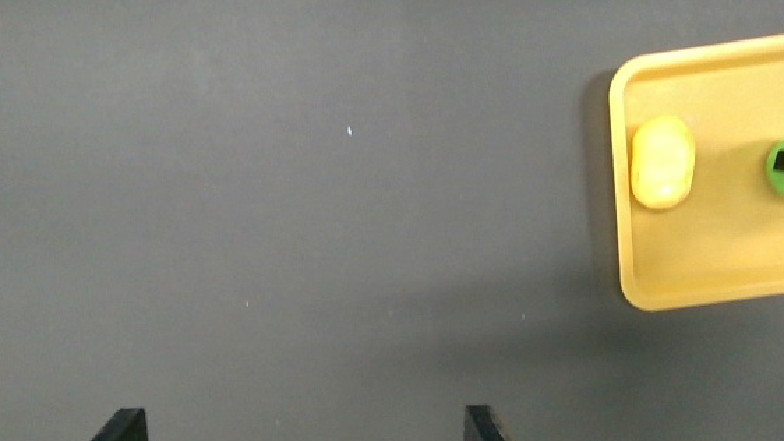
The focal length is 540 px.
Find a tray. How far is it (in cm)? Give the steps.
Position in the image: (714, 249)
Edge pixels: (694, 47), (710, 302)
Apparent size = sqrt((710 - 694)**2 + (302 - 47)**2) = 256 px
Physical size ~ 26.5 cm
Depth = focal length * physical size / apparent size = 540 * 26.5 / 256 = 55.9 cm
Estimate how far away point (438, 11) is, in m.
0.553
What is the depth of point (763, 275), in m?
0.579
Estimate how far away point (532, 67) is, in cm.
56.0
